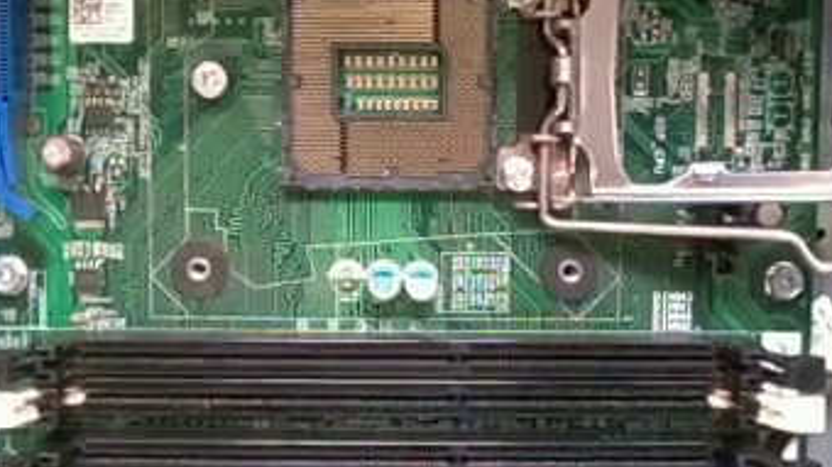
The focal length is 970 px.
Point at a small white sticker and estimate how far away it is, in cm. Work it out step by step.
Location: (101, 11)
Opposite edges: (69, 14), (133, 14)
Size in pixels = 133 - 69 = 64 px
Physical size ≈ 1.3 cm
Distance = focal length · physical size / size in pixels = 970 · 1.3 / 64 = 19.7 cm
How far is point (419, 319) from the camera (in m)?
0.197
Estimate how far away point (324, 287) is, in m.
0.197
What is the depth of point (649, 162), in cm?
19.4
